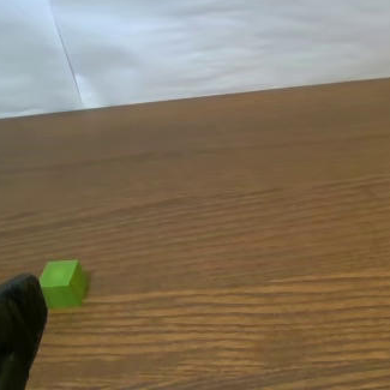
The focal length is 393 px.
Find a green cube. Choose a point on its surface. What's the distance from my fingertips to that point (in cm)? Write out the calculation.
Where the fingertips would meet: at (237, 294), depth ~ 9.8 cm
Green cube: at (64, 282), depth ~ 29.6 cm
Ahead = object depth - fingertip depth = 29.6 - 9.8 = 19.8 cm
Right of the fingertips ~ -13.0 cm
Down from the fingertips ~ 5.0 cm
Straight-line distance = sqrt(ahead**2 + right**2 + down**2) = sqrt(19.8**2 + (-13.0)**2 + 5.0**2) = 24.2 cm
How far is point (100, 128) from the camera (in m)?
0.559
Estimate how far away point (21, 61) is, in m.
0.584
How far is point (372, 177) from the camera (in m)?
0.408
